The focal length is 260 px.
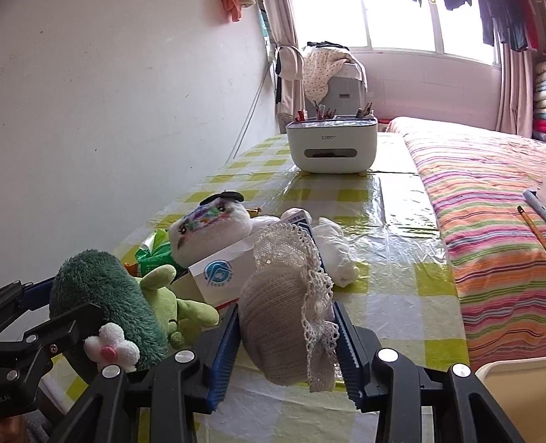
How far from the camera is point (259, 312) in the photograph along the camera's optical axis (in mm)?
101

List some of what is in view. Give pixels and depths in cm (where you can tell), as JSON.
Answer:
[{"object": "open white carton", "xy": [224, 273], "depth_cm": 21.1}, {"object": "cream bin lid", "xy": [543, 413]}, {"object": "lace-trimmed beige hat", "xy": [286, 318]}]

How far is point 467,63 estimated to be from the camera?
5.476 ft

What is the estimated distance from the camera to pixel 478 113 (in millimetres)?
1856

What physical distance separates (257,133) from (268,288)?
144.8cm

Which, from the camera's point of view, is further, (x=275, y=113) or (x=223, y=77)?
(x=275, y=113)

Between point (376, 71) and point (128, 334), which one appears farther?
point (376, 71)

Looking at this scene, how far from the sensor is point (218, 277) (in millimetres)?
208

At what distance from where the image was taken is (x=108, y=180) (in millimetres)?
605

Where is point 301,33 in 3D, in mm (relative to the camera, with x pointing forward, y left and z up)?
(2029, -252, 1900)

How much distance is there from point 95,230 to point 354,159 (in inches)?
26.46

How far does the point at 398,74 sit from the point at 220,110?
205.4 cm

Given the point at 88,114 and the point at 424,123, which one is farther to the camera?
the point at 424,123

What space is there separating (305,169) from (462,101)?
2.584 metres

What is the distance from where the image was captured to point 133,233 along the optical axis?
1.543 ft

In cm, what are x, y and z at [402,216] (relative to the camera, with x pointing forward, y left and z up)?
(36.7, -20.5, 1.1)

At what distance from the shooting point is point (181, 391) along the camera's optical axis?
58 mm

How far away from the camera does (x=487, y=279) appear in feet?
0.788
